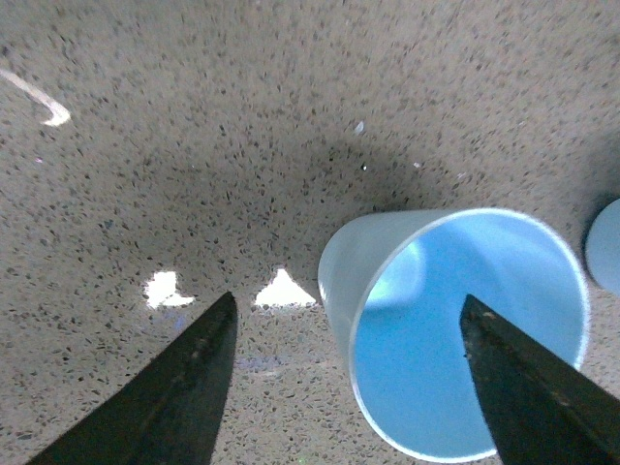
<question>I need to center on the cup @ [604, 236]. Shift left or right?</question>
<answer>Right.</answer>
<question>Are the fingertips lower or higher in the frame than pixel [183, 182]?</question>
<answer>The fingertips are lower in the frame.</answer>
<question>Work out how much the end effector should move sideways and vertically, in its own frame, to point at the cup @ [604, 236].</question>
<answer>Move the gripper 14.5 centimeters right and 3.3 centimeters down.</answer>
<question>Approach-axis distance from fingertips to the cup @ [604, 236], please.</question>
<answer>About 9.6 centimeters, forward only.</answer>
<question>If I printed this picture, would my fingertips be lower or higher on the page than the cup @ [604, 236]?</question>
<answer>In the picture, the fingertips appear lower than the cup @ [604, 236].</answer>
